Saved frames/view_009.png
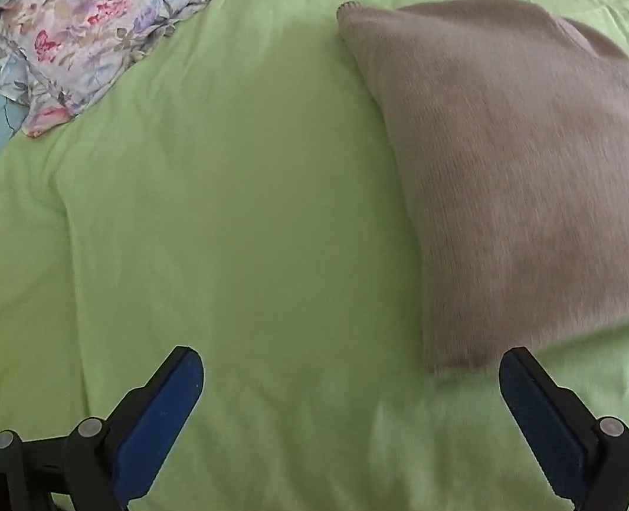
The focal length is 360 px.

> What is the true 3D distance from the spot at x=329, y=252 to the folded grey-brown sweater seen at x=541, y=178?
11.5 centimetres
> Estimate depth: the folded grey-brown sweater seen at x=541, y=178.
13.6 centimetres
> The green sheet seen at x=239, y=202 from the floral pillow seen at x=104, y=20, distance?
35.2 centimetres
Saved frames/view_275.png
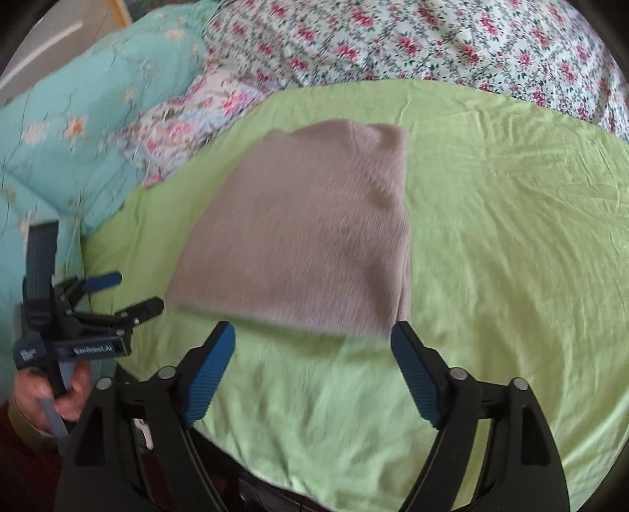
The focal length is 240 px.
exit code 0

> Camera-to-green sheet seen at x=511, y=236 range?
18.7 centimetres
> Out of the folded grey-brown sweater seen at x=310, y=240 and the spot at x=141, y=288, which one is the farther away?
the spot at x=141, y=288
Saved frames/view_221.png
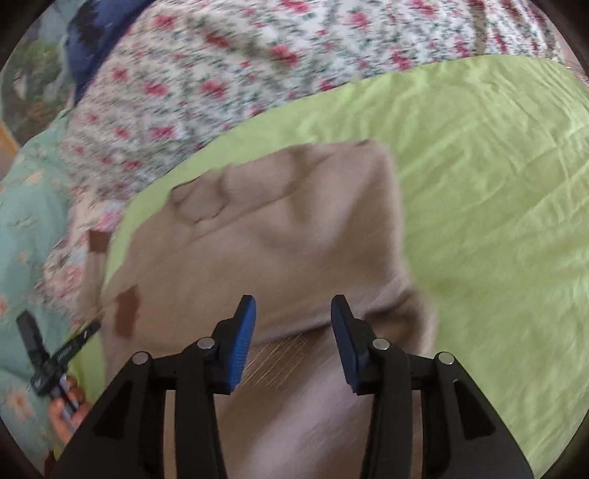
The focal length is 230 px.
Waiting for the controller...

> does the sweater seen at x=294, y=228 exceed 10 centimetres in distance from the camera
yes
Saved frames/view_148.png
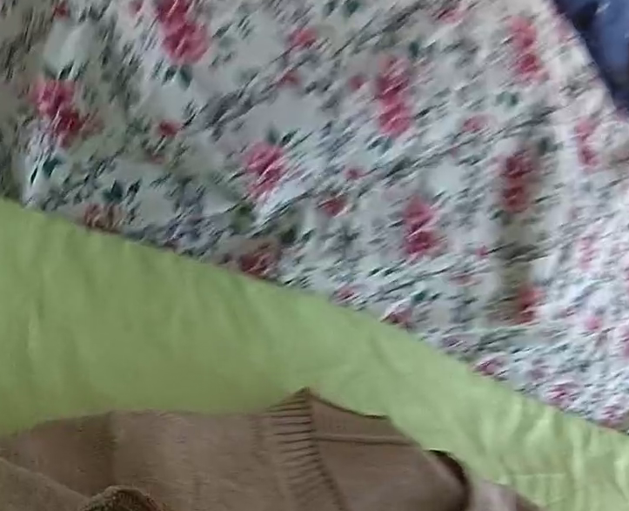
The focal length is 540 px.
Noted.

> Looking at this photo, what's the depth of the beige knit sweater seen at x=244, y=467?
25.1 centimetres
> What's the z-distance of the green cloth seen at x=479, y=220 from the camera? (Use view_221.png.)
13.5 centimetres
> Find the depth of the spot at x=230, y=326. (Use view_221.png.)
9.0 centimetres
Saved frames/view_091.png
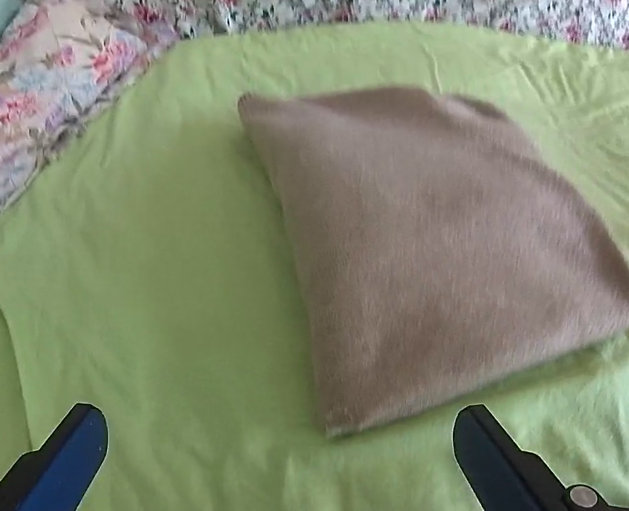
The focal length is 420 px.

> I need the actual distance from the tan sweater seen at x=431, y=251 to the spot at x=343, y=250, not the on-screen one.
5.0 centimetres
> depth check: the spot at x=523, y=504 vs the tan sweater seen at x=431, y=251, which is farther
the tan sweater seen at x=431, y=251
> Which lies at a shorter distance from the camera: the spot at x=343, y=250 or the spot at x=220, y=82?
the spot at x=343, y=250
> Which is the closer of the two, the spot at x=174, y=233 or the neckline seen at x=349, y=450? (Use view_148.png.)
the neckline seen at x=349, y=450
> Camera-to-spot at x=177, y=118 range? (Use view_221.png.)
37.6 centimetres
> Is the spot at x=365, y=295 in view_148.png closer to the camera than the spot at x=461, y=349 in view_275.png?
no
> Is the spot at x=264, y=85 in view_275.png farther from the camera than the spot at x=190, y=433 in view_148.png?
yes
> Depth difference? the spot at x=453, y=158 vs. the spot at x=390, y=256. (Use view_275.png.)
11.7 centimetres
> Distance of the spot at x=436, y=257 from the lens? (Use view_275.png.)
20.9 centimetres
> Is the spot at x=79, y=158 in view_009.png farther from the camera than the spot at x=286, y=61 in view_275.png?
no
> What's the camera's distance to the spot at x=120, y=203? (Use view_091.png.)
38.1 centimetres
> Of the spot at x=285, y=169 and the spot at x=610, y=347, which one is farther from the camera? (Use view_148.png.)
the spot at x=610, y=347
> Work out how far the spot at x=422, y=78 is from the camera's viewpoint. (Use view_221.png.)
24.2 centimetres
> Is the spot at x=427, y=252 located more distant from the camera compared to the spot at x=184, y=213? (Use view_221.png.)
no
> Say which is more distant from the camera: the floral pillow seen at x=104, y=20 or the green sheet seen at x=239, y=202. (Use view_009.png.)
the floral pillow
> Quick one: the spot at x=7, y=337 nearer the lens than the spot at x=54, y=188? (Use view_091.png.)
yes
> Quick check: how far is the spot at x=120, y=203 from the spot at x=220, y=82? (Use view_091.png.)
22.8 centimetres
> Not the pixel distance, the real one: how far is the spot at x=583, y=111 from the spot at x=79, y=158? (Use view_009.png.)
41.0 centimetres
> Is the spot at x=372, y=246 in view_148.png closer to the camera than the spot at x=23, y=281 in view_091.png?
no
